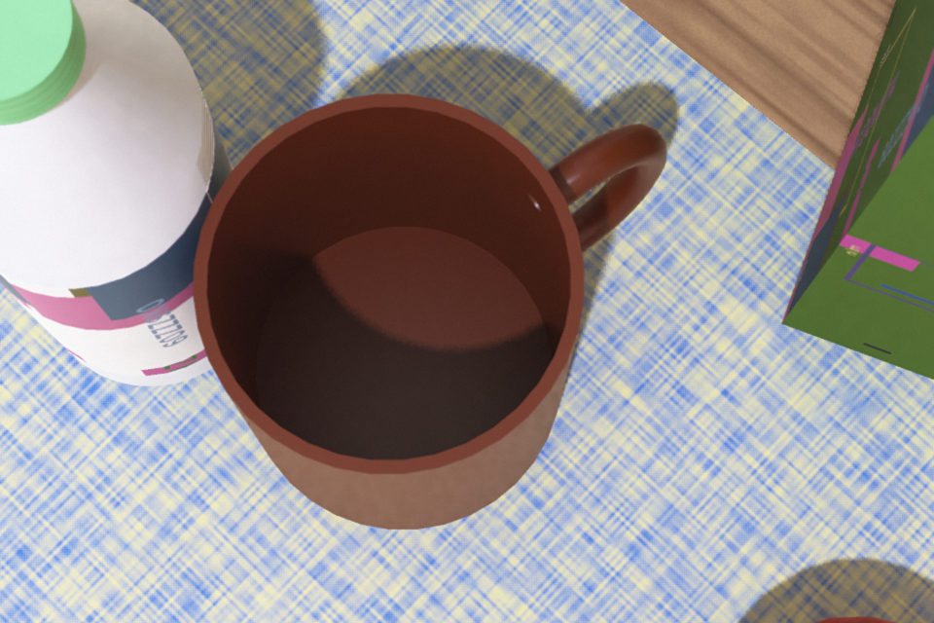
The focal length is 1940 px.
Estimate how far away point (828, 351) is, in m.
0.525
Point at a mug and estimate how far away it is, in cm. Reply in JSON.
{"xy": [406, 298], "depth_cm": 52.4}
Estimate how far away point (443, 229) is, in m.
0.526
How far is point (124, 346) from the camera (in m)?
0.471
